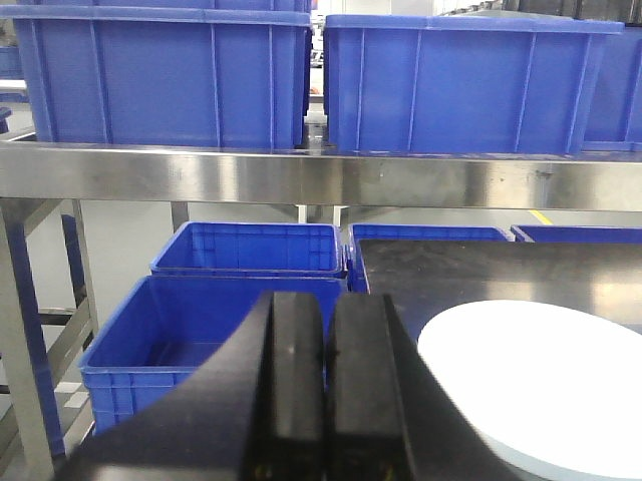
depth of pixel (x=102, y=417)
82.9cm
please estimate depth for pixel (x=558, y=371)
35.2cm
Please determine how far apart pixel (x=594, y=82) and pixel (x=532, y=268) are.
26.2cm
Along the viewing direction, how far away is pixel (x=532, y=268)?
54.0cm
Find the depth of pixel (x=594, y=82).
62.0cm
Could you figure out which of pixel (x=223, y=380) and pixel (x=234, y=99) is farther away?
pixel (x=234, y=99)
